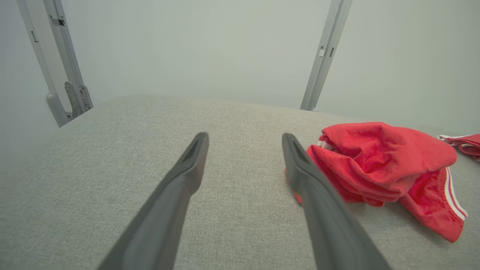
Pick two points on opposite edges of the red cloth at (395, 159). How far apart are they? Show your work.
True size ≈ 9.5 cm
Opposite edges: (378, 206), (407, 128)
Size in the image = sqrt((407 - 378)^2 + (206 - 128)^2) = 83 px
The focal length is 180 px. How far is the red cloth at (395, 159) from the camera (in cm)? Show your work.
Distance = focal length * true size / size in the image = 180 * 9.5 / 83 = 20.6 cm
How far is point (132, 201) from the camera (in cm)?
20.9
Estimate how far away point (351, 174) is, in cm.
19.9
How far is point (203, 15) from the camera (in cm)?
63.7
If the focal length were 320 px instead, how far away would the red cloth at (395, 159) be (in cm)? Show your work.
Distance = focal length * true size / size in the image = 320 * 9.5 / 83 = 36.6 cm
